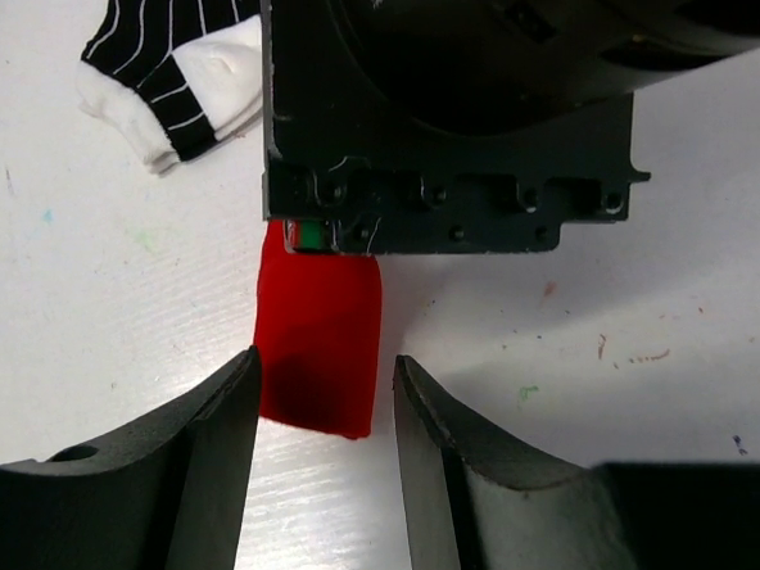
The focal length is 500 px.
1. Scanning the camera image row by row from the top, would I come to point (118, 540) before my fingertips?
No.
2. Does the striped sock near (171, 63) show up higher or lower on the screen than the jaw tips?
In the photo, the striped sock near (171, 63) appears higher than the jaw tips.
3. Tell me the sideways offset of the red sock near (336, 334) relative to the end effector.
Close to 3 mm right.
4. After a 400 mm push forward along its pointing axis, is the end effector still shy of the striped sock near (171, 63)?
no
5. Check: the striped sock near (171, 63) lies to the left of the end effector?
yes
